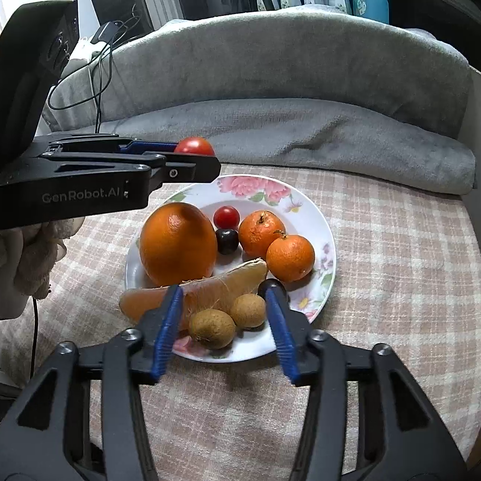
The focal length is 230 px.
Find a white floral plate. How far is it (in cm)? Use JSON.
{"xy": [298, 201], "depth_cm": 19.8}
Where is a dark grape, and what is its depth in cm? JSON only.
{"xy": [226, 241], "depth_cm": 20.0}
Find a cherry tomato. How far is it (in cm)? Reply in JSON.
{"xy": [226, 217], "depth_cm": 21.3}
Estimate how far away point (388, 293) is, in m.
0.156
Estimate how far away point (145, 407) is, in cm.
13.7
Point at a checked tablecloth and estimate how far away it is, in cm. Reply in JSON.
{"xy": [398, 265], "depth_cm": 16.8}
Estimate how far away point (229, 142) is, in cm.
28.8
